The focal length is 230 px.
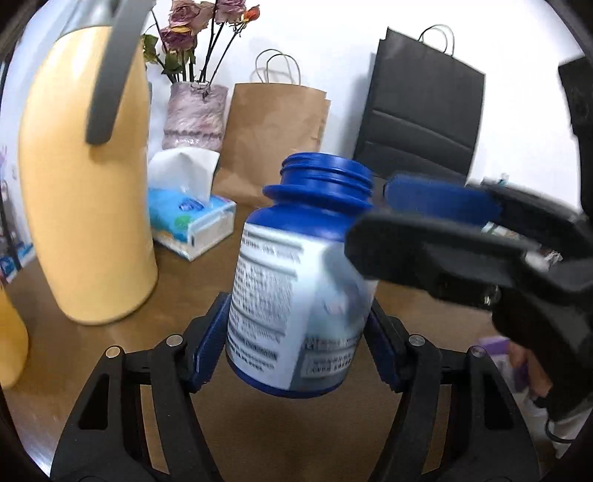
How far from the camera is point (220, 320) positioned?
9.1 cm

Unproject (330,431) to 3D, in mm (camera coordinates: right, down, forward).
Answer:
(27, 146, 122)

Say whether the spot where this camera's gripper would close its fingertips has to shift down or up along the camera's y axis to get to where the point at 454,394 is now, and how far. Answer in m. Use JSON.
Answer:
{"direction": "down", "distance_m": 0.025}

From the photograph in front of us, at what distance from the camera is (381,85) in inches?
13.20

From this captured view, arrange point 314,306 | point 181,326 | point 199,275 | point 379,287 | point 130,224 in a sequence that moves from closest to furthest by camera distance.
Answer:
point 314,306
point 130,224
point 181,326
point 199,275
point 379,287

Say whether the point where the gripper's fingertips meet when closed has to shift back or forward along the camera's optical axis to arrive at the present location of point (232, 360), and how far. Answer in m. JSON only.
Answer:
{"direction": "back", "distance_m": 0.045}

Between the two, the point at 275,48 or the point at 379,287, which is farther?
the point at 275,48

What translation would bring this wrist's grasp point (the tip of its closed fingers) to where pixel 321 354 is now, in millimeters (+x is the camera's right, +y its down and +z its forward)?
(10, 9, -55)

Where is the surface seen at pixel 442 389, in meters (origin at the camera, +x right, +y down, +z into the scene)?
(0.150, 0.156, 0.155)

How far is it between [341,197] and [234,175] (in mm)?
421

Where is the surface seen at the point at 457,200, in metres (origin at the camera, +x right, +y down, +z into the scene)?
(0.074, -0.016, 0.084)

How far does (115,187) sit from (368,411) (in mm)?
264

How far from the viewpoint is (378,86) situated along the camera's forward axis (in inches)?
13.33

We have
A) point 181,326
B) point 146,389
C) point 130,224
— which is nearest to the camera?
point 146,389

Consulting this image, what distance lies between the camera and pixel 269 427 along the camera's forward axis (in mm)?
120

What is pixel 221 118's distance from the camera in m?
0.411

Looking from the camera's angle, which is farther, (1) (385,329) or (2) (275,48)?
(2) (275,48)

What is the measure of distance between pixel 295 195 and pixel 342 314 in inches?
1.79

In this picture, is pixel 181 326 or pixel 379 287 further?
pixel 379 287

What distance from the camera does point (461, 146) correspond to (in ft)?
1.151

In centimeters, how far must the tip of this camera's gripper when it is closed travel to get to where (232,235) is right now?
23.7

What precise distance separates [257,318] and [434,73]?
0.503 metres

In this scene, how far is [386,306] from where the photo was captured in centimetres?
26.8

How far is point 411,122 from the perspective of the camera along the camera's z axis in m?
0.355

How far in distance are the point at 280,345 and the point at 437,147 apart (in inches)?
18.16

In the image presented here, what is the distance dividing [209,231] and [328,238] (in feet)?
0.805

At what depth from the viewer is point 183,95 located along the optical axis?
1.080 ft
